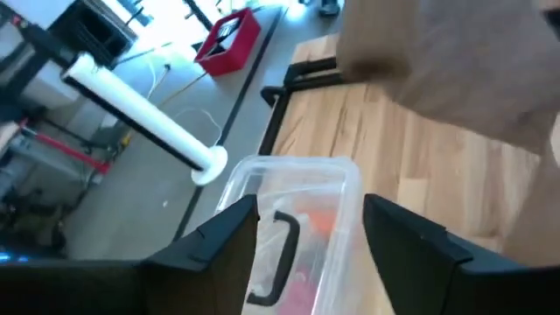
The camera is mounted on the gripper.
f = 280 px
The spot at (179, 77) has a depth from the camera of 291 centimeters.
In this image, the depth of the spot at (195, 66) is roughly 285 centimeters.
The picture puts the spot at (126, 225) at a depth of 212 centimeters.
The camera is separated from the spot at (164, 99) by 284 centimeters.
